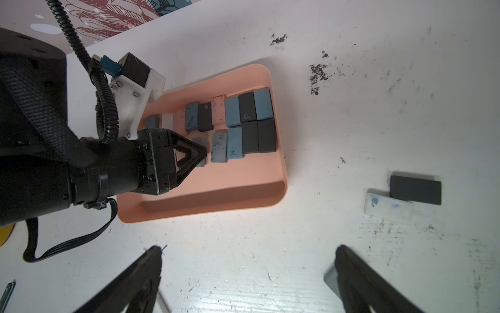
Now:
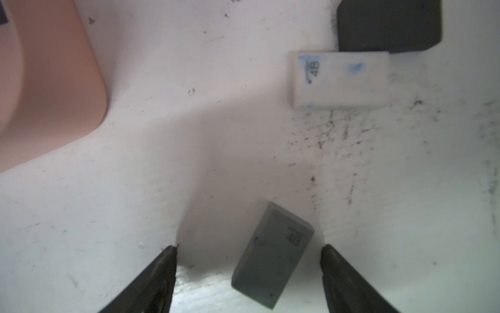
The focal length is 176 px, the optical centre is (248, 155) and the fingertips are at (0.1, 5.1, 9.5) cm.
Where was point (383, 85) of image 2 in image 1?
[409, 217]
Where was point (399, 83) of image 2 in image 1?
[420, 216]
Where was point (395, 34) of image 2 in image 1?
[417, 196]
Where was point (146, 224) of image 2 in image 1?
[288, 242]
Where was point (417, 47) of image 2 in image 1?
[429, 203]
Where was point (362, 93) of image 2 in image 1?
[398, 217]
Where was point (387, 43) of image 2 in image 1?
[413, 199]
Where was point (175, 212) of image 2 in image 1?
[302, 241]
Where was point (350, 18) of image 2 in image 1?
[395, 184]
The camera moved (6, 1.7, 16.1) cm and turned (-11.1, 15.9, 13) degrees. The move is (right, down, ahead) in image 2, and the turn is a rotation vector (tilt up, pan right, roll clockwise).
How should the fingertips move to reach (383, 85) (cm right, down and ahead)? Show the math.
In image 1: (409, 217)
Lens distortion: small, but non-square pixels can throw off triangulation
Estimated depth ≈ 8.5 cm
Right of the camera ≈ 6.6 cm
Down from the camera ≈ -3.1 cm
From the fingertips = (right, down, depth) - fingertips = (6.6, -3.1, 8.5) - (0.1, 5.1, 9.5) = (6.5, -8.2, -1.0) cm
Between the fingers? no
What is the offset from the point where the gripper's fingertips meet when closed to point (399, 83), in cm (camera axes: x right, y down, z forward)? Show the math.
In image 1: (420, 216)
Lens distortion: small, but non-square pixels can throw off triangulation
Estimated depth ≈ 9.3 cm
Right of the camera ≈ 8.0 cm
Down from the camera ≈ -3.5 cm
From the fingertips = (right, down, depth) - fingertips = (8.0, -3.5, 9.3) - (0.1, 5.1, 9.5) = (7.9, -8.6, -0.2) cm
Between the fingers? no
